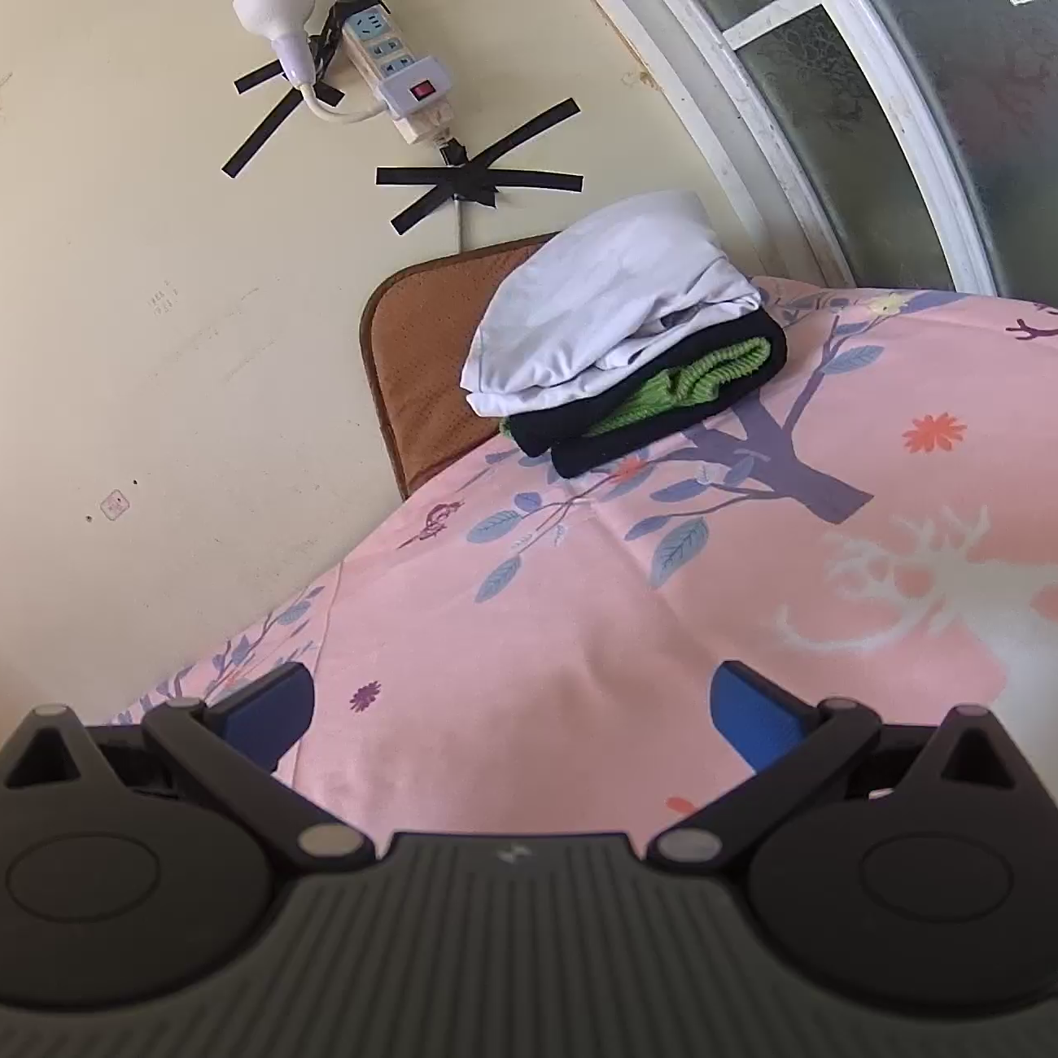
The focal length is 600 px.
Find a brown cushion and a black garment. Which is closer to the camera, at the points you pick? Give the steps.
Brown cushion: at (422, 317), depth ~ 52.2 cm
Black garment: at (535, 431), depth ~ 37.0 cm
Compare the depths: 37.0 < 52.2
Closer: black garment
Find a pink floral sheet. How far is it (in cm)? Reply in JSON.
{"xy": [937, 516], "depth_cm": 18.6}
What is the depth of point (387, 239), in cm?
50.9
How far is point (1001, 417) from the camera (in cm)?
19.3
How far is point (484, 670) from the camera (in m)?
0.292
